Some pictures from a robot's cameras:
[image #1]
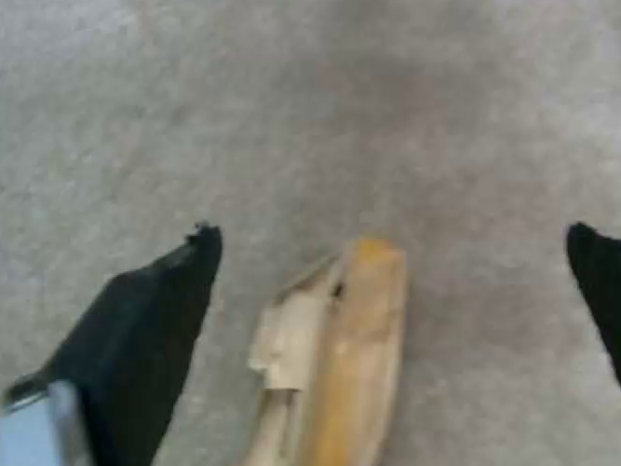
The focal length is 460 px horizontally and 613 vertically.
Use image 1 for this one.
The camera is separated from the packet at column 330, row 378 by 24.6 cm.
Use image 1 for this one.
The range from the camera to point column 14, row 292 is 28.8 cm.
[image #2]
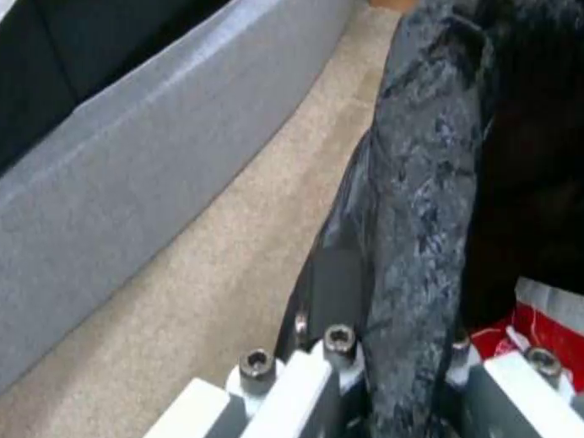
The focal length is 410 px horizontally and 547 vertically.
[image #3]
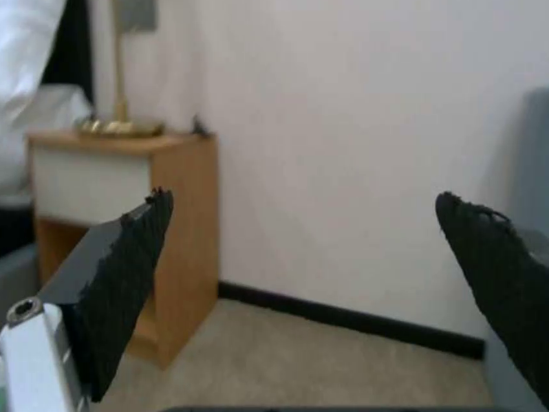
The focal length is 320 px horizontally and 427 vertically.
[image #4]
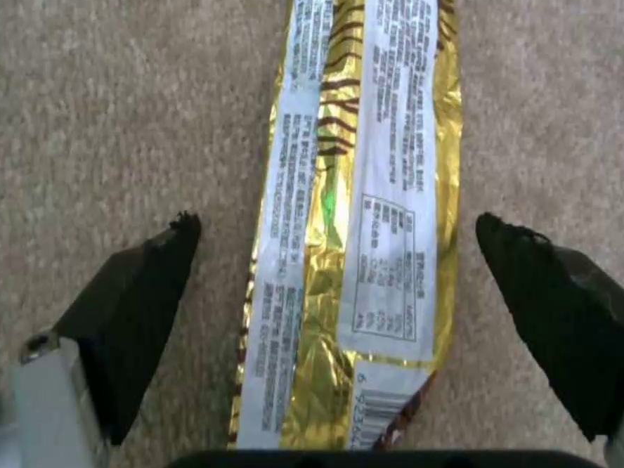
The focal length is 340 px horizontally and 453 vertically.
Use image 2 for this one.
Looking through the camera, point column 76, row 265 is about 50.4 cm away.
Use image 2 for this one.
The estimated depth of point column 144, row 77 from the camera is 51.6 cm.
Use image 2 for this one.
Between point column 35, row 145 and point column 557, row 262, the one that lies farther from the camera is point column 35, row 145.
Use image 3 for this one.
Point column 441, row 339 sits 91.1 cm from the camera.
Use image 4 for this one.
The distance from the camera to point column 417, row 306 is 11.7 cm.
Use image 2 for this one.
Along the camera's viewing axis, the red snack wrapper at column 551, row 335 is 23.1 cm out.
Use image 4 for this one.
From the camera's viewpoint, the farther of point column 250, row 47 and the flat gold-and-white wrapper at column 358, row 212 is point column 250, row 47.
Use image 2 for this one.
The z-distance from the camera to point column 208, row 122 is 58.5 cm.
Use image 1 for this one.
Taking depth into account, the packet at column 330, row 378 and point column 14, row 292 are 19.3 cm apart.
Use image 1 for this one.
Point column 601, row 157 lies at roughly 37.8 cm from the camera.
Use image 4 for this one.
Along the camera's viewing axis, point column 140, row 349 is 8.4 cm out.
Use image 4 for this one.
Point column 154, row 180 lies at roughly 12.0 cm from the camera.
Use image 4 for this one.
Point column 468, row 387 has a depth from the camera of 14.0 cm.
